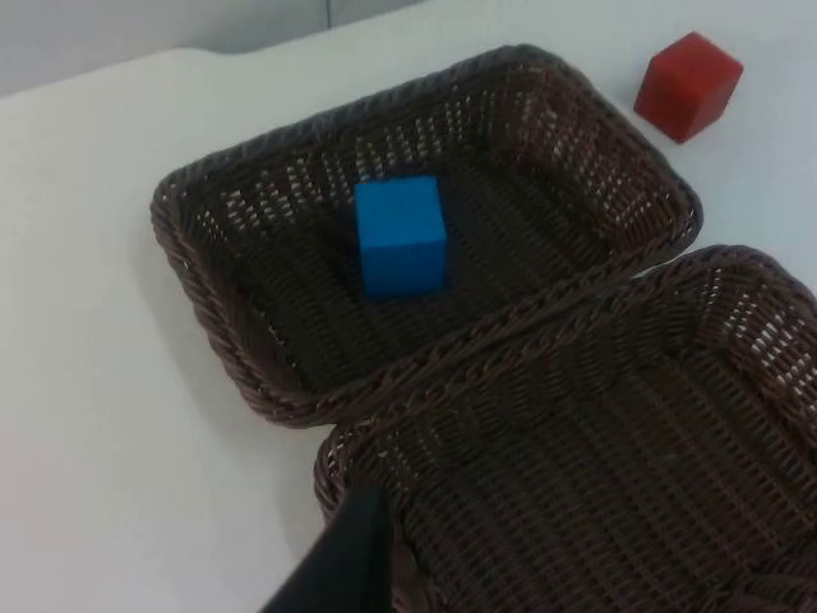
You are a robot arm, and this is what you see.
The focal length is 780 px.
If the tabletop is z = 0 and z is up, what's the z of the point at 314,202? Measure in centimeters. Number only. 2.5
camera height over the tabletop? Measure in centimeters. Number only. 42.3
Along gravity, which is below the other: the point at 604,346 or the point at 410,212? point at 604,346
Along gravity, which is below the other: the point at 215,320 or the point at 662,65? point at 662,65
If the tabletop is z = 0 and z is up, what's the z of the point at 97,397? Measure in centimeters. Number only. 0.0
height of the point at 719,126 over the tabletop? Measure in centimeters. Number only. 0.0
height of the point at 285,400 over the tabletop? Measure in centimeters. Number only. 7.2
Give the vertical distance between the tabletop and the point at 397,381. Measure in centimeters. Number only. 7.2
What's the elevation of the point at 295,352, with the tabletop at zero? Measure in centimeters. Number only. 1.5
